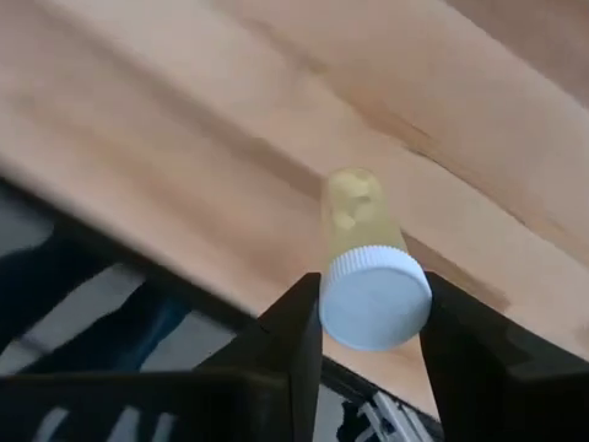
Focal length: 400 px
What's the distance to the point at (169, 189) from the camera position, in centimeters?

21

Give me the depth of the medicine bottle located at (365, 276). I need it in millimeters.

84

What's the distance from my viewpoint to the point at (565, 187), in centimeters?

16

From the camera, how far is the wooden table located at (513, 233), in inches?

7

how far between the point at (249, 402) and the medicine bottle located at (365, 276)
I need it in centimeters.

5

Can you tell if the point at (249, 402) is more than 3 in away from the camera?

No

